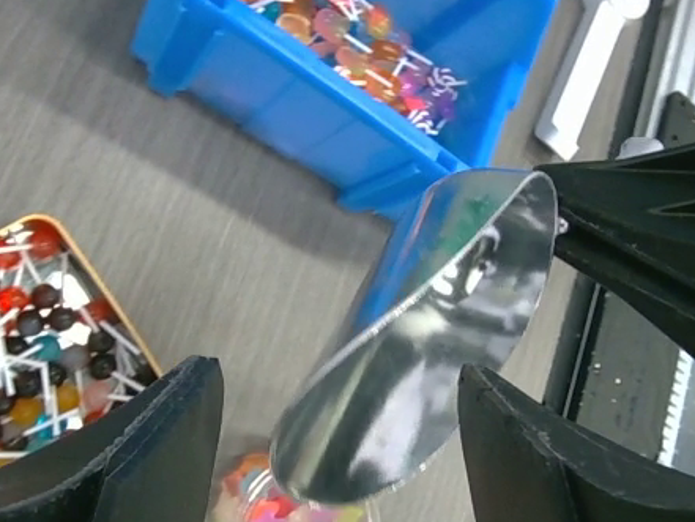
depth from camera for the surface at (574,218)
A: 19.0 cm
B: 2.5 cm
C: 5.0 cm
D: 9.7 cm
A

I'd like to know which is nearer the camera: the surface at (257,314) or the surface at (672,226).
A: the surface at (257,314)
B: the surface at (672,226)
B

Report the point-to-point distance between the surface at (391,418) and the surface at (574,218).
A: 2.2 cm
B: 4.4 cm
C: 16.6 cm
D: 8.5 cm
D

I'm trying to tell which is farther from the camera, the surface at (394,395) or the surface at (40,5).
A: the surface at (394,395)
B: the surface at (40,5)
B

